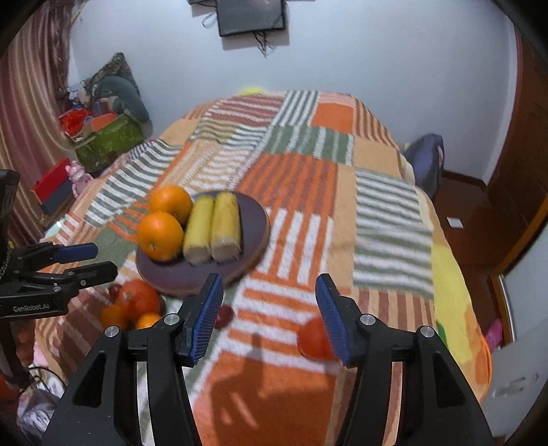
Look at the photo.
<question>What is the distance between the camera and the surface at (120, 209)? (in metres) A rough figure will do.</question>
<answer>0.35 m</answer>
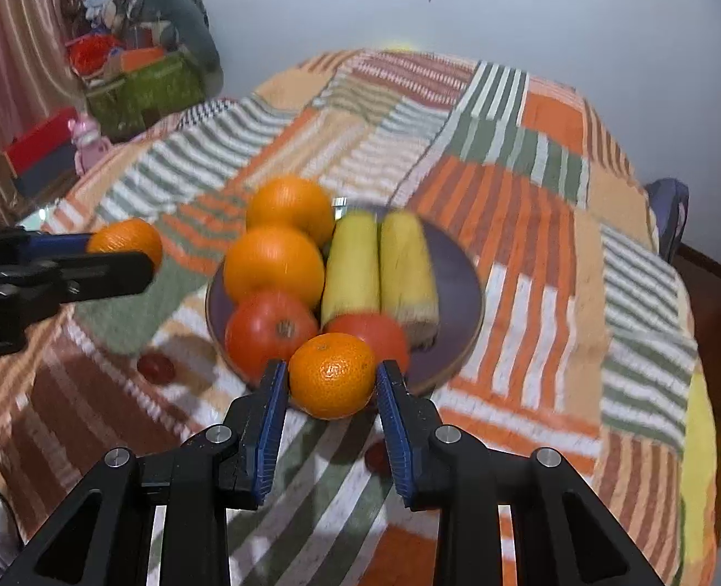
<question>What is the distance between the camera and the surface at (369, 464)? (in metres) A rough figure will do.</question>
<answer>0.16 m</answer>
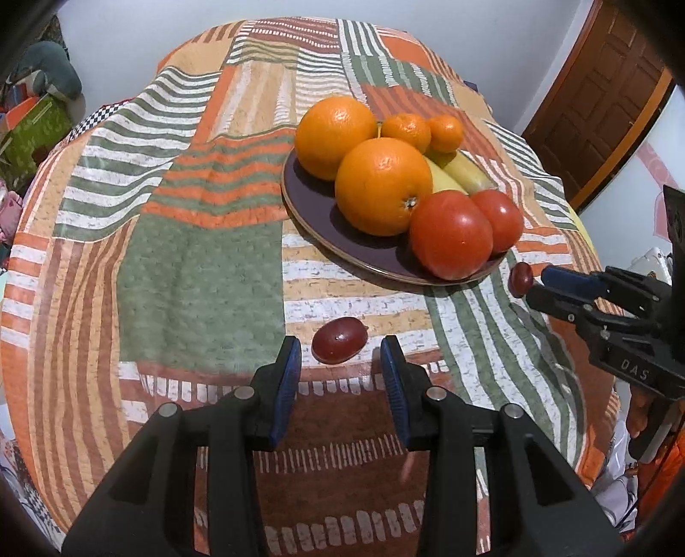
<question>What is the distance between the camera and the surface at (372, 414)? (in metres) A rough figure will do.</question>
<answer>0.12 m</answer>
